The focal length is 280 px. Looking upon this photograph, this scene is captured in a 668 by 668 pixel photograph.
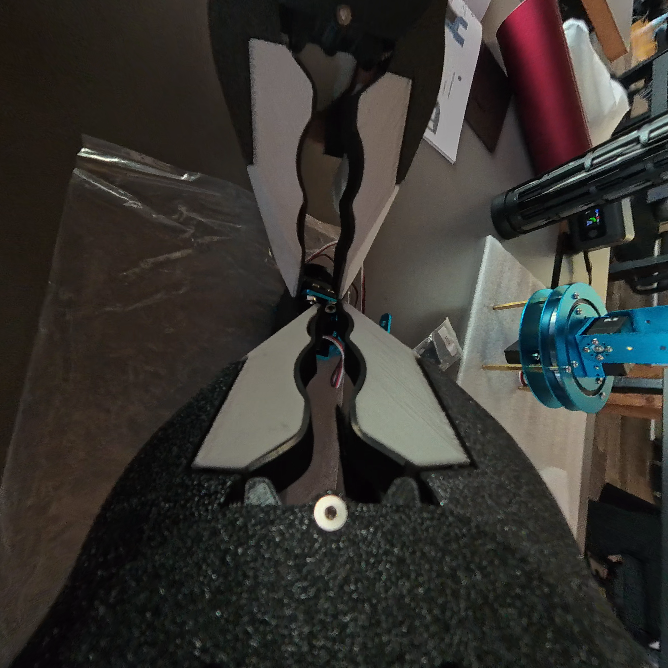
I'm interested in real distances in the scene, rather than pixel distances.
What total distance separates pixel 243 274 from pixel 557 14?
1.570ft

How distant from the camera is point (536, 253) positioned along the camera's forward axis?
385 mm

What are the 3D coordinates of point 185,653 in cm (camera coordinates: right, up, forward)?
(-2.0, -4.2, 3.7)

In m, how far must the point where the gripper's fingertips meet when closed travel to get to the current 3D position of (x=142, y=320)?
0.106

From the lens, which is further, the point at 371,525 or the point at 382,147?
the point at 382,147

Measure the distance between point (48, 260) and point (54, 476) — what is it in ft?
0.343

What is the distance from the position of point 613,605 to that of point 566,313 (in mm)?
2007

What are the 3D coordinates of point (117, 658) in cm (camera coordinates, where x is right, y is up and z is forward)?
(-2.8, -4.3, 3.7)

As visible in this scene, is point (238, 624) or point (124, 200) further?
point (124, 200)

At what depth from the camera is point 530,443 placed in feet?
1.082

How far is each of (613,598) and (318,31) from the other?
7.419 feet

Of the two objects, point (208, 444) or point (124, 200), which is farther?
point (124, 200)

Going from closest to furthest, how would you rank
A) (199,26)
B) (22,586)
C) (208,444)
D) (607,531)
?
(208,444), (22,586), (199,26), (607,531)

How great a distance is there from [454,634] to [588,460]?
21.30 inches

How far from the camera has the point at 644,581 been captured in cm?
121.8

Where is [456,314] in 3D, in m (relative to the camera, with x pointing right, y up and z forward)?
(0.128, 0.020, 0.293)

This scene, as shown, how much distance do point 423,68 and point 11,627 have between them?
0.300m

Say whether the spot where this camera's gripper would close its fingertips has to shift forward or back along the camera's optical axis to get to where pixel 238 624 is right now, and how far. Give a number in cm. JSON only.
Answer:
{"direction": "back", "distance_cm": 11.3}

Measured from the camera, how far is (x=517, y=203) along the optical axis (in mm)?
316

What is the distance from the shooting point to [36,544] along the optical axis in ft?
0.421

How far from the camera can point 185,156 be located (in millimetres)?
175

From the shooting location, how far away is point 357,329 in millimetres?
110

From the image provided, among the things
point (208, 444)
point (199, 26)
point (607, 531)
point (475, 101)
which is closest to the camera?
point (208, 444)

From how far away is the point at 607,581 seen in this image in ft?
4.535

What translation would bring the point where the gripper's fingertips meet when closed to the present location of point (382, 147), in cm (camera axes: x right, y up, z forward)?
(2.3, 7.0, -2.5)

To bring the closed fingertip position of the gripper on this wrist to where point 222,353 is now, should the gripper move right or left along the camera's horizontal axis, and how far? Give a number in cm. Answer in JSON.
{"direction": "left", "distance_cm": 6.9}

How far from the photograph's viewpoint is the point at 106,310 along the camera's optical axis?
14.9cm
